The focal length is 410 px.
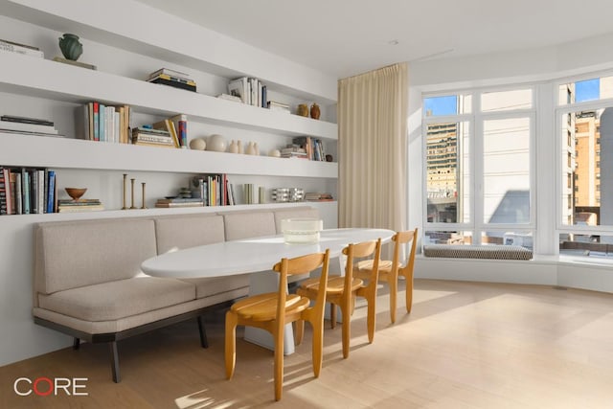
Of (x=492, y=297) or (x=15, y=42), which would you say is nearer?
(x=15, y=42)

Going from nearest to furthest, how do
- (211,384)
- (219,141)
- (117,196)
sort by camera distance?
(211,384) < (117,196) < (219,141)

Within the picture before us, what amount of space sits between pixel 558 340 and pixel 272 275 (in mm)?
2137

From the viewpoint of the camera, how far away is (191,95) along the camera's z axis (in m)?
3.76

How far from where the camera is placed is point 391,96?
5.16 meters

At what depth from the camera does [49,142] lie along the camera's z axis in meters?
2.81

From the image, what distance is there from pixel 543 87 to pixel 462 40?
4.63 ft

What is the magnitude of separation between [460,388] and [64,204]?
284cm

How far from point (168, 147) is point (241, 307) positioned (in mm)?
1884

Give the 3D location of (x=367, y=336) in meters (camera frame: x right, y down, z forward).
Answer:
(0.46, 0.99, 3.05)

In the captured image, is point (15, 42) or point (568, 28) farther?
point (568, 28)

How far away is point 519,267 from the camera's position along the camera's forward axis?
4.75 m

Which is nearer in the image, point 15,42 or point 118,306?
point 118,306

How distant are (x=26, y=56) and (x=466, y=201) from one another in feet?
16.1

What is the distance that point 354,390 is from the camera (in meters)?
2.23

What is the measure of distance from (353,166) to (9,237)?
3872mm

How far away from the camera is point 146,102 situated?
339 cm

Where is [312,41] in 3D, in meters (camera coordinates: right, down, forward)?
(0.07, -1.73, 4.33)

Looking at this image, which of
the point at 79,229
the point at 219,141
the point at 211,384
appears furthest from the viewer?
the point at 219,141

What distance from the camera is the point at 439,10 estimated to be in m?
3.62

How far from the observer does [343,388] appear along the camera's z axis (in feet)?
7.40

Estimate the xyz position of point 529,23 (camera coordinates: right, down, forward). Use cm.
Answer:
(218, -177, 399)

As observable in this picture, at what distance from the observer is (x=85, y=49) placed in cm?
321
